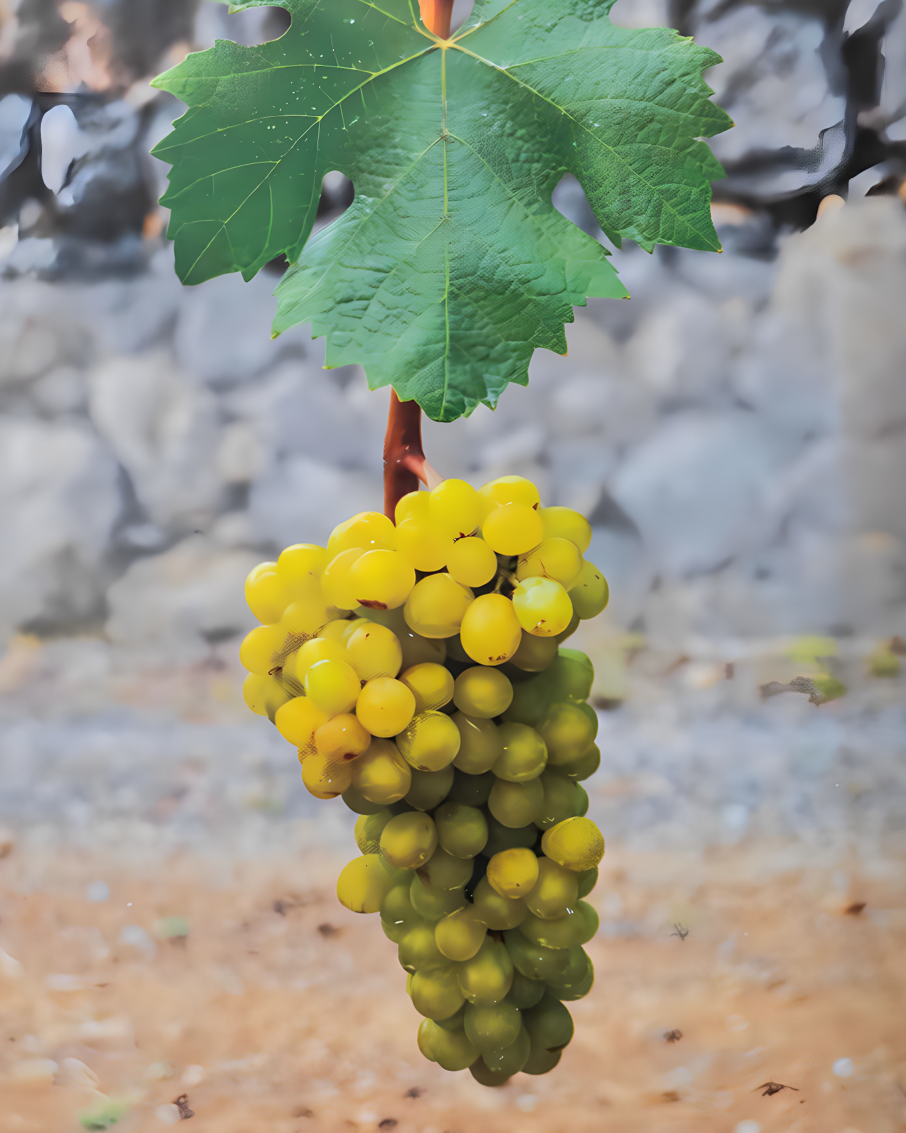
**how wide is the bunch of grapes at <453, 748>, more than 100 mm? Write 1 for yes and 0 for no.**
0

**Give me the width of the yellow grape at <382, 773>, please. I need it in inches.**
Just about 0.7 in.

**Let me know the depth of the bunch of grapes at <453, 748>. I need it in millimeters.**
Roughly 295 mm.

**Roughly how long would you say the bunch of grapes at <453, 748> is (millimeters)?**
168 mm.

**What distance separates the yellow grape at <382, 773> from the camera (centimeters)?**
29.2 cm, roughly.

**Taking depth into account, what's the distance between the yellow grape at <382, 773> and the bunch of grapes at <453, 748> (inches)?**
Around 0.8 in.

